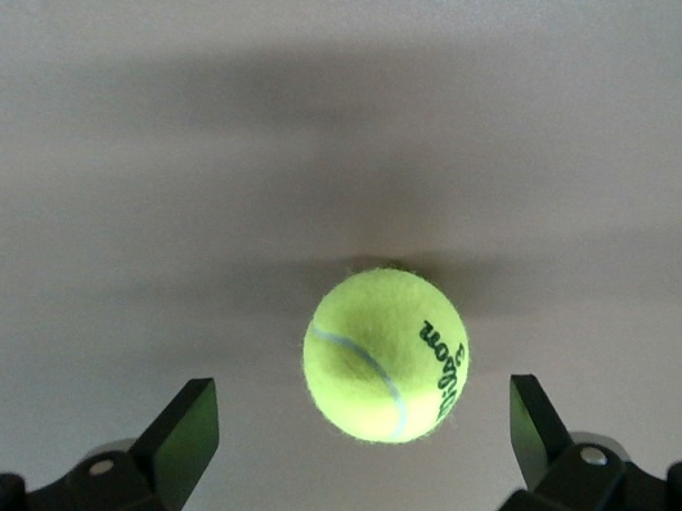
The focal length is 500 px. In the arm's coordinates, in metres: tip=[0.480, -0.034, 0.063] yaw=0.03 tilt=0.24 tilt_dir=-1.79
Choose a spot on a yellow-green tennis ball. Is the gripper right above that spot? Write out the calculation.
Yellow-green tennis ball: at (386, 337)
Where the gripper would land: (369, 352)
Offset right in the picture ≈ 0.006 m
Offset up in the picture ≈ 0.004 m
Picture right, in the arm's axes = (cos(yaw), sin(yaw)) = (cos(0.03), sin(0.03)) = (1.000, 0.030)
Picture up, in the arm's axes = (-sin(yaw), cos(yaw)) = (-0.030, 1.000)
Move = offset right × picture right + offset up × picture up = 0.006 × (1.000, 0.030) + 0.004 × (-0.030, 1.000) = (0.006, 0.004) m
Goal = tip + move = (0.480, -0.034) + (0.006, 0.004) = (0.486, -0.030) m
Distance to move = √(0.006² + 0.004²) = 0.007 m
Lined up (within 0.02 m)? 0.007 < 0.02, so yes
